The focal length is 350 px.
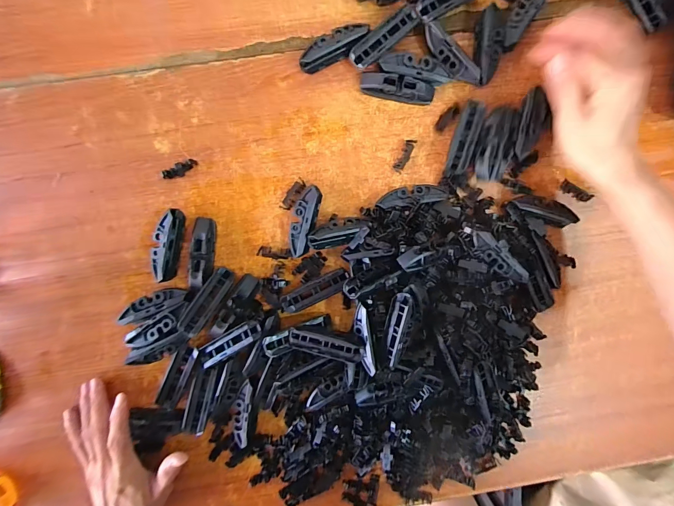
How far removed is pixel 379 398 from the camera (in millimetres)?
362

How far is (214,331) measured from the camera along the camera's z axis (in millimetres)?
351

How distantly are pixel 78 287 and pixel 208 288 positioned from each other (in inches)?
5.43

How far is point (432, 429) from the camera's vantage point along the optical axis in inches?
14.63

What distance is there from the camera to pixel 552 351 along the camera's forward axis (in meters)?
0.39

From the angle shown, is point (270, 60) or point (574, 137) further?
point (270, 60)

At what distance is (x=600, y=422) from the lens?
40.3 cm

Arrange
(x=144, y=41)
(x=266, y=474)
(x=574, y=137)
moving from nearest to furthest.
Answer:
(x=574, y=137) → (x=144, y=41) → (x=266, y=474)

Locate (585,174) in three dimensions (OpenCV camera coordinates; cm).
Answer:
(21.5, -6.8, 30.3)

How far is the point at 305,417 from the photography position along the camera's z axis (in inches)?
14.67

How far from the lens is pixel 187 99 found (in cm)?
34.0

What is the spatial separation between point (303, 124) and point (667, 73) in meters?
0.38

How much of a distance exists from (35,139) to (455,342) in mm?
456

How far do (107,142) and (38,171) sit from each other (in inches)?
2.92

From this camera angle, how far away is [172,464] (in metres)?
0.34

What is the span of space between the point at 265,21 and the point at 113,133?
7.19 inches

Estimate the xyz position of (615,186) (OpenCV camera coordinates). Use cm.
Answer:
(23.3, -5.5, 29.3)

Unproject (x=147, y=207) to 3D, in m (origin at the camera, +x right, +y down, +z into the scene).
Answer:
(-0.190, -0.045, 0.350)

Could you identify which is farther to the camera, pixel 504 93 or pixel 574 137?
pixel 504 93

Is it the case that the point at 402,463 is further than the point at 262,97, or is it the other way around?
the point at 402,463

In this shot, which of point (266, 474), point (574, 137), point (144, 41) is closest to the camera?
point (574, 137)

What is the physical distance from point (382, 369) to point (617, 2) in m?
0.43

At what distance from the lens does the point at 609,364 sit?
0.40 metres
